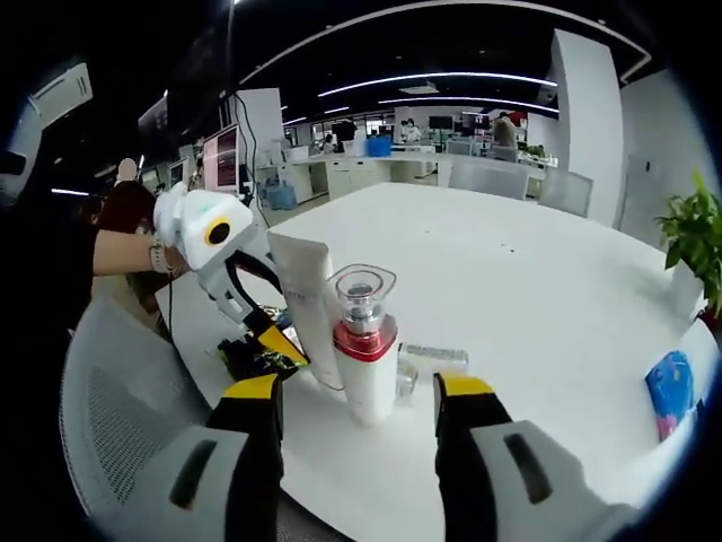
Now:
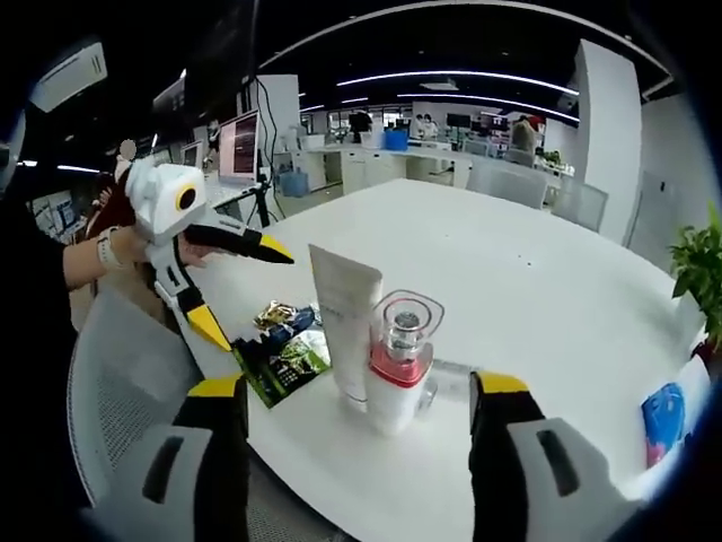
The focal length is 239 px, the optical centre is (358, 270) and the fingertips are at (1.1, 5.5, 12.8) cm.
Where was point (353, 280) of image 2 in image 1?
[306, 258]
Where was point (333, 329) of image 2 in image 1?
[297, 313]
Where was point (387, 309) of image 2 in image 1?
[339, 282]
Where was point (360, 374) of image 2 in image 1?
[332, 359]
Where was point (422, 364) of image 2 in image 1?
[385, 336]
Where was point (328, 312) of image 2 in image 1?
[291, 295]
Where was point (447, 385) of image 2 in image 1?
[429, 371]
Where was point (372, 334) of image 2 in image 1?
[330, 309]
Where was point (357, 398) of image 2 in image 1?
[335, 387]
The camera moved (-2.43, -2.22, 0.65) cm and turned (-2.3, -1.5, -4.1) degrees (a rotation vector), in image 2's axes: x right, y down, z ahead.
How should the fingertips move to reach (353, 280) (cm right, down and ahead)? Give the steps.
Same point in image 1: (306, 258)
Lens distortion: small
Corrected for the turn = (306, 258) rotated by (2.3, 1.5, 4.1) degrees = (314, 245)
Shift in x = 314 - 353 = -39 px
Pixels from centre = 314 - 358 = -44 px
Depth = (focal length * move right - pixels from centre * move ahead) / shift = (239 * (-2.43) - (-44) * 0.65) / (-39) = (-580.77 - (-28.6)) / (-39) = -552.17 / (-39) = 14.2 cm
Right of the camera = (x - centre x) * depth / focal length = (353 - 358) * 14.2 / 239 = -0.3 cm
Down from the camera = (y - centre y) * depth / focal length = (280 - 270) * 14.2 / 239 = 0.6 cm
From the fingertips = (right, down, depth) - fingertips = (-0.3, 0.6, 14.2) - (1.1, 5.5, 12.8) = (-1.4, -4.9, 1.4) cm
Would closing now pinch that exact spot? no
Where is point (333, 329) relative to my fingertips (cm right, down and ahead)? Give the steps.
Same point in image 1: (297, 313)
Lens distortion: small
Corrected for the turn = (297, 313) rotated by (2.3, 1.5, 4.1) degrees = (301, 299)
Shift in x = 301 - 333 = -32 px
Pixels from centre = 301 - 358 = -57 px
Depth = (focal length * move right - pixels from centre * move ahead) / shift = (239 * (-2.43) - (-57) * 0.65) / (-32) = (-580.77 - (-37.05)) / (-32) = -543.72 / (-32) = 17.0 cm
Right of the camera: about -1.9 cm
Down from the camera: about 4.3 cm
From the fingertips = (right, down, depth) - fingertips = (-1.9, 4.3, 17.0) - (1.1, 5.5, 12.8) = (-3.0, -1.2, 4.2) cm
Would closing now pinch that exact spot? no
